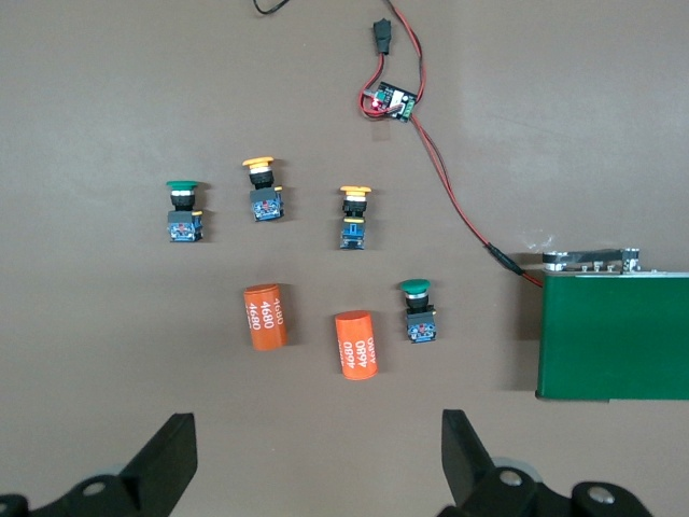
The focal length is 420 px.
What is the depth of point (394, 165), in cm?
53.4
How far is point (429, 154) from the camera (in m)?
0.529
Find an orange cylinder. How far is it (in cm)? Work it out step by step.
Location: (262, 298)
Edges: (260, 284), (271, 349)
Span in pixels = √((271 − 260)² + (349 − 284)²) = 66 px
Real span ≈ 8.5 cm
Depth = focal length × real span / span in pixels = 420 × 8.5 / 66 = 54.1 cm
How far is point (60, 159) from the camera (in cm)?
55.6
